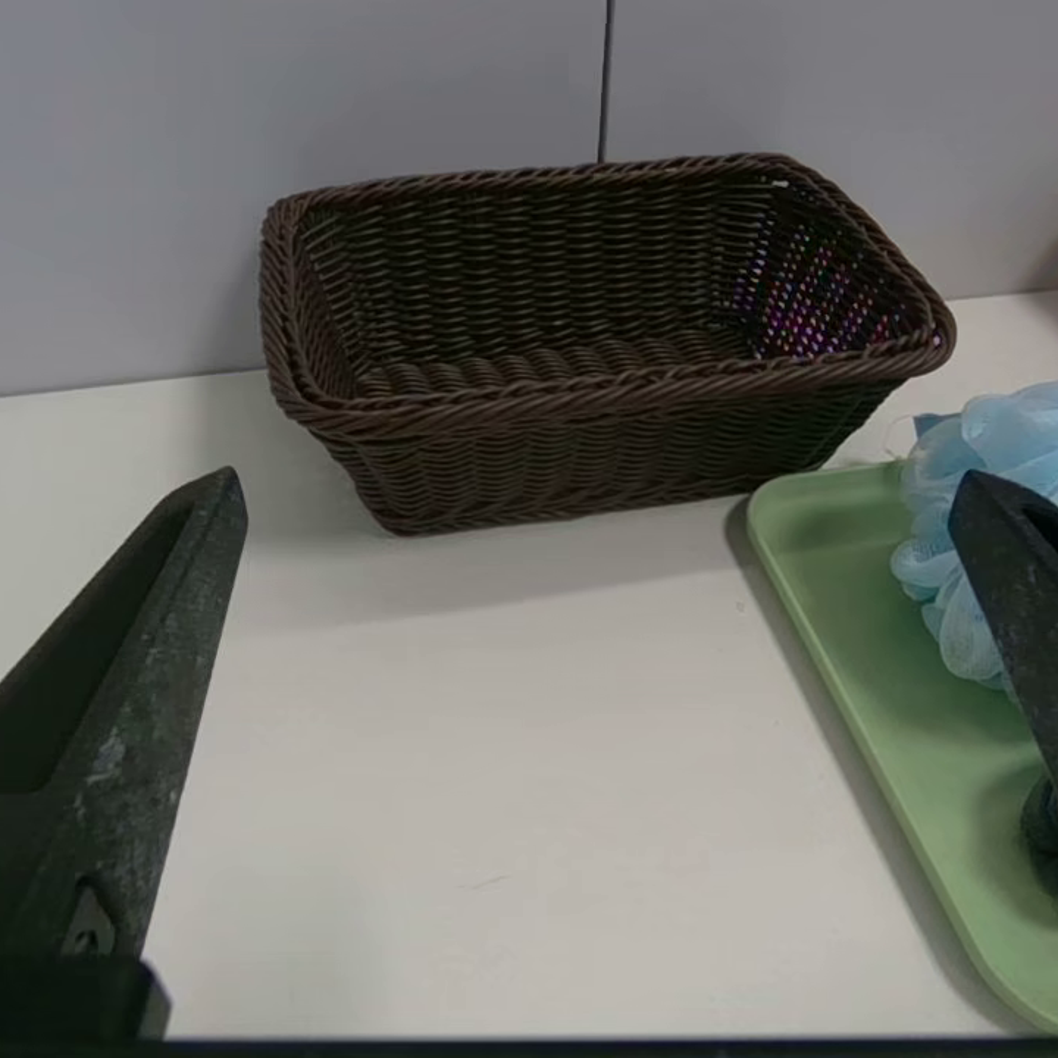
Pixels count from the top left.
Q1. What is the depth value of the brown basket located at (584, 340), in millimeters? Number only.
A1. 562

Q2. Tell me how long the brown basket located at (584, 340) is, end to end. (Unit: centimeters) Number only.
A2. 29

